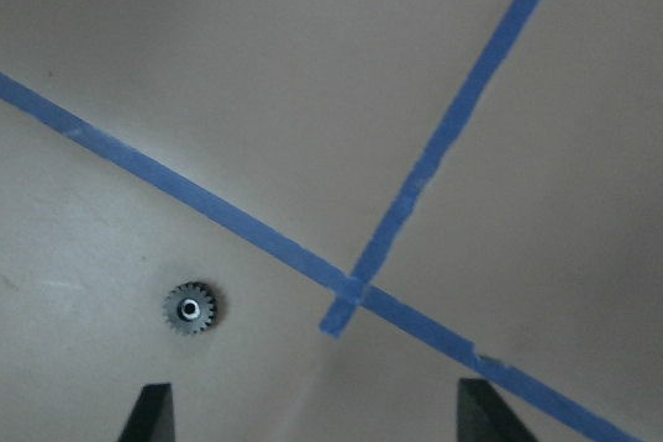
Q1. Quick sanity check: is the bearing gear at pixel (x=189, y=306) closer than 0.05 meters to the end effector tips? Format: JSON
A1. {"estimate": false}

